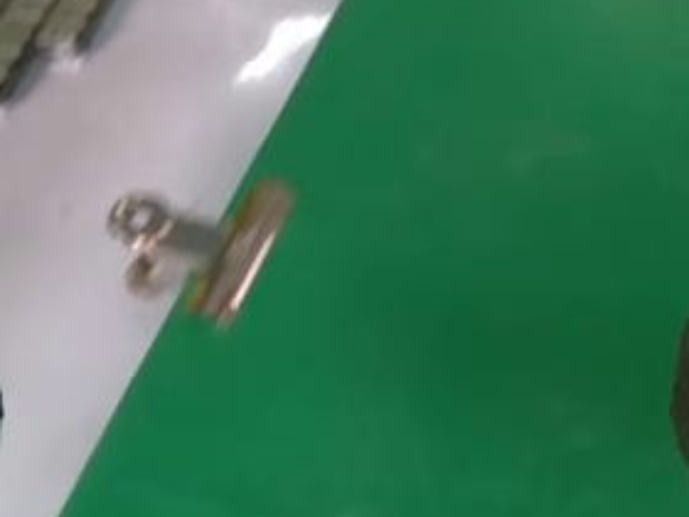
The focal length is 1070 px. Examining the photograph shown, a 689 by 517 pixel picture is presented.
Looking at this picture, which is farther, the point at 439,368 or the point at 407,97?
the point at 407,97

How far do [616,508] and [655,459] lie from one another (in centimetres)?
2.4

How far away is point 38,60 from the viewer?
67.8cm

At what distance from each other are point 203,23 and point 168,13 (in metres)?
0.027

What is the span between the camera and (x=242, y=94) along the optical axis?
64.5cm

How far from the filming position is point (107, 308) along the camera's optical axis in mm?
535

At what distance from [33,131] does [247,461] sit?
354 millimetres

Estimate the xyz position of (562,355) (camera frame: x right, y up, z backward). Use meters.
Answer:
(0.073, -0.033, -0.372)

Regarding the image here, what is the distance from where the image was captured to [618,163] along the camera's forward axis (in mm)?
438

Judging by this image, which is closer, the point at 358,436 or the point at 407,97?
the point at 358,436

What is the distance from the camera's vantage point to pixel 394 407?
0.358 meters

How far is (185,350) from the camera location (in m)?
0.379

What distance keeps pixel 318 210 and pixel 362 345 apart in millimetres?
72

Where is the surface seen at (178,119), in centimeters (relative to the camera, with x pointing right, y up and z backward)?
(-10.0, 8.3, -63.2)

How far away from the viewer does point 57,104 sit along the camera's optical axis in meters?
0.646

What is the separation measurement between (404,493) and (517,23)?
257 millimetres

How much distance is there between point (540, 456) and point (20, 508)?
23.8 cm

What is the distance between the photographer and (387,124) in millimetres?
462

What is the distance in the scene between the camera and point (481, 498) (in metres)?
0.334

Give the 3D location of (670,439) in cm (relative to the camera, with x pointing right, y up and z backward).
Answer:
(10.2, -5.7, -34.7)
